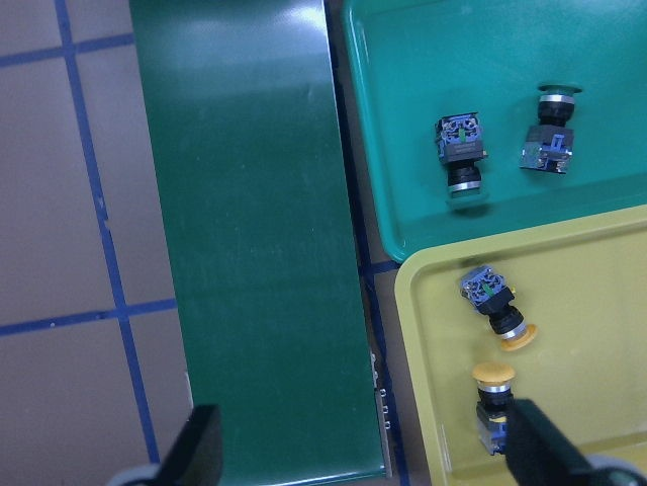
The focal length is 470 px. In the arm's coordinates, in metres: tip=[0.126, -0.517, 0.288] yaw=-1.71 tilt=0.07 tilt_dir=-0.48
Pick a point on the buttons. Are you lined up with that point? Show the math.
Buttons: pixel (460, 153)
Where the gripper would land: (335, 306)
Error right in the picture: about 0.114 m
Error up in the picture: about 0.128 m
Picture right, in the arm's axes = (cos(yaw), sin(yaw)) = (cos(-1.71), sin(-1.71)) = (-0.139, -0.990)
Picture up, in the arm's axes = (-sin(yaw), cos(yaw)) = (0.990, -0.139)
Move = error right * picture right + error up * picture up = 0.114 * (-0.139, -0.990) + 0.128 * (0.990, -0.139) = (0.111, -0.131) m
Target = tip + move = (0.126, -0.517) + (0.111, -0.131) = (0.237, -0.648) m
Length of the move = sqrt(0.111^2 + (-0.131)^2) = 0.172 m
Lined up (within 0.02 m)? 0.172 >= 0.02, so no
